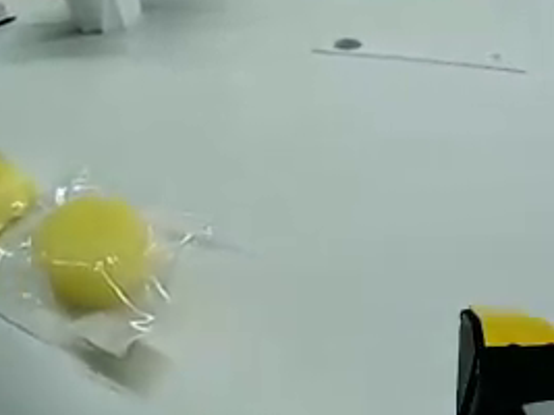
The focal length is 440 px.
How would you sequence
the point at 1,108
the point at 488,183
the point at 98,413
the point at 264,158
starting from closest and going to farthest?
the point at 98,413 → the point at 488,183 → the point at 264,158 → the point at 1,108

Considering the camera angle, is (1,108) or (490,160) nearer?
(490,160)

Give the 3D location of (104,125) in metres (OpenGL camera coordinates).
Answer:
(-0.187, 0.087, -0.444)

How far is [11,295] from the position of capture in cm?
27.3

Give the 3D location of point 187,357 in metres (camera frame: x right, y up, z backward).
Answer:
(-0.049, -0.090, -0.244)

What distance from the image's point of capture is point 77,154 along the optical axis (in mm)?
405

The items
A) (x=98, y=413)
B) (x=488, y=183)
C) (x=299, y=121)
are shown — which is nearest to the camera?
(x=98, y=413)

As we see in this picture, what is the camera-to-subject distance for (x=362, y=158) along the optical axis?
1.234 ft

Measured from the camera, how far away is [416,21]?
62.4 cm

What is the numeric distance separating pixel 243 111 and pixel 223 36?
240mm

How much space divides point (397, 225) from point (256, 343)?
13.5 cm

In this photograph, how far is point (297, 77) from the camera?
50.1 cm

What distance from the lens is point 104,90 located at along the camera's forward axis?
514 millimetres

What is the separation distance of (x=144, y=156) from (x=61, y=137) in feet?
0.38

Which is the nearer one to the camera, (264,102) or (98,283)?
(98,283)

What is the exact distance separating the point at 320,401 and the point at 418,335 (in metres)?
0.07

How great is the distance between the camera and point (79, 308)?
26.7cm

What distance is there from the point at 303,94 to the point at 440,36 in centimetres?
26.8

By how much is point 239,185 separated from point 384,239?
128 mm

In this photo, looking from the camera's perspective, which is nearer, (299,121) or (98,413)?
(98,413)

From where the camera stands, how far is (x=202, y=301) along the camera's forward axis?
0.27 meters

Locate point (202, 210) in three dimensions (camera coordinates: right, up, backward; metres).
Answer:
(-0.058, -0.003, -0.338)

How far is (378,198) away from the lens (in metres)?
0.34
